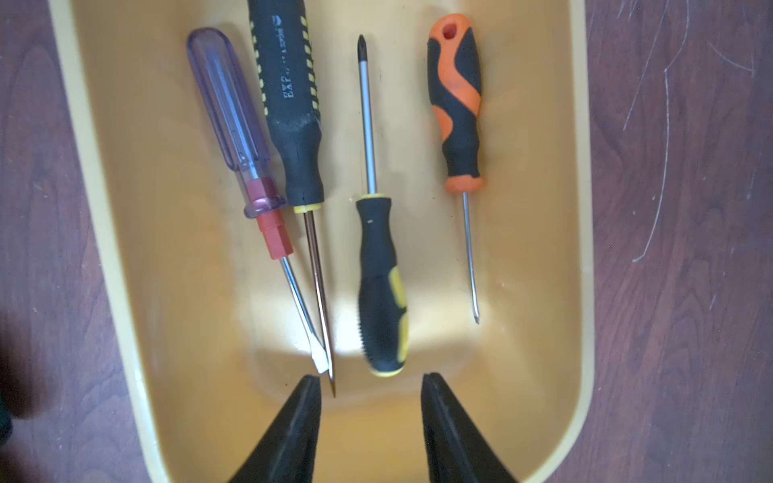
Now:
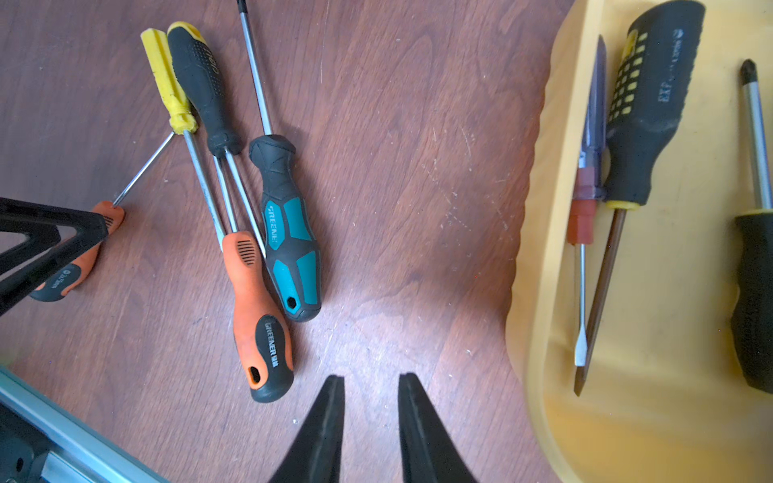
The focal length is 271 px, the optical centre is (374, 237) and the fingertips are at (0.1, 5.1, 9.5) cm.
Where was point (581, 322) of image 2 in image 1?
[306, 330]
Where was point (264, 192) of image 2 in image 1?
out of view
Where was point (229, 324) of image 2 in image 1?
out of view
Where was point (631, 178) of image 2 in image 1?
[296, 182]
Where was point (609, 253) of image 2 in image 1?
[312, 256]
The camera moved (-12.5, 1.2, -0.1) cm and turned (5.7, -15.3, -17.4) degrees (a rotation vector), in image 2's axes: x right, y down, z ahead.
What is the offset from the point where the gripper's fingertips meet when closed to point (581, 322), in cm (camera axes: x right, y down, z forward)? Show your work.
Match in image 1: (306, 330)
Lens distortion: small
Without the rotation = (306, 330) rotated by (-5.7, 15.3, 17.4) degrees = (349, 342)
Disparity in x = 349 - 581 = -232 px
Pixels from centre = 349 - 374 = -25 px
Depth = (focal length · move right - pixels from centre · move ahead) / disparity = (271 · (-12.5) - (-25) · (-0.1)) / (-232) = (-3387.5 - 2.5) / (-232) = -3390 / (-232) = 14.6 cm
Right of the camera ≈ 11.2 cm
Down from the camera ≈ 4.3 cm
From the fingertips = (right, down, depth) - fingertips = (11.2, 4.3, 14.6) - (0.1, 5.1, 9.5) = (11.1, -0.8, 5.1) cm
If I closed now, would that point be between the fingertips? no
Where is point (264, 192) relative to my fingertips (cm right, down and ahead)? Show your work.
Match in image 1: out of view, so can't triangulate
Depth by eye ≈ 16.6 cm
Right of the camera ≈ -6.7 cm
Down from the camera ≈ -2.6 cm
From the fingertips = (right, down, depth) - fingertips = (-6.7, -2.6, 16.6) - (0.1, 5.1, 9.5) = (-6.8, -7.7, 7.1) cm
If I closed now, would that point be between the fingertips? no
